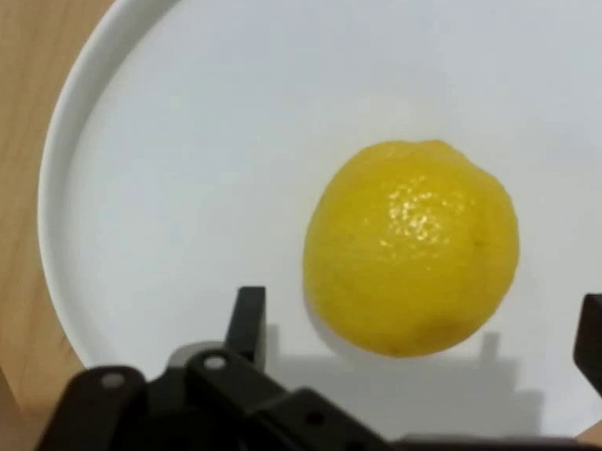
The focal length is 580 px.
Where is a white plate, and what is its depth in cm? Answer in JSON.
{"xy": [262, 63], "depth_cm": 18.6}
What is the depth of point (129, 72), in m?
0.18
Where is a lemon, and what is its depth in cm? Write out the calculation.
Location: (412, 234)
Edges: (351, 342), (467, 160)
Size in pixels = √((467 - 351)² + (342 - 160)²) = 216 px
True size ≈ 6.8 cm
Depth = focal length × true size / size in pixels = 580 × 6.8 / 216 = 18.3 cm
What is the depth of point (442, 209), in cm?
16.9
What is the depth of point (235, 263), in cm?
22.2
